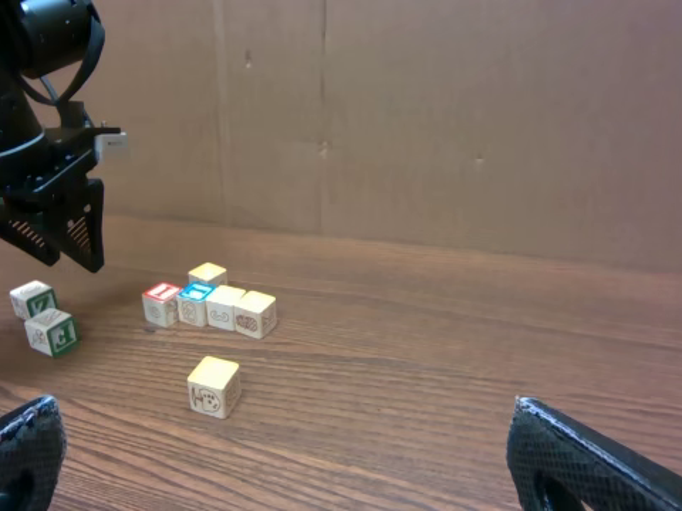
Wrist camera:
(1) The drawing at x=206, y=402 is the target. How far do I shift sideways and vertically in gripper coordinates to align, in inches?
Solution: left 2.3 inches, down 6.8 inches
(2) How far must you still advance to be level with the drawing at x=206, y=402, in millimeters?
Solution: 193 millimeters
